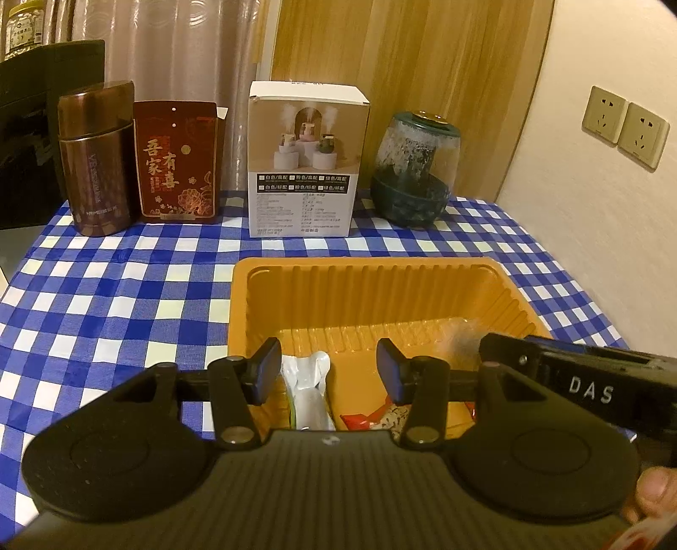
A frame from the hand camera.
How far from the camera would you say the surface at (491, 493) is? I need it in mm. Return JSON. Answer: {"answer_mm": 39}
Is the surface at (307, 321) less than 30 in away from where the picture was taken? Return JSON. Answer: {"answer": true}
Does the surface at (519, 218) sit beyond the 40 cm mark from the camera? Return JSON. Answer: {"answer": true}
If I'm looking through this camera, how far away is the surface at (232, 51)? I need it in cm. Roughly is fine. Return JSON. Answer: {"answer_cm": 97}
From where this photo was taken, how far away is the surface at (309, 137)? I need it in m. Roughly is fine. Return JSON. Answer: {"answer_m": 0.33}
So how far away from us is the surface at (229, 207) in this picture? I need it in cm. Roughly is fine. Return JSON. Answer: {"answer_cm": 45}
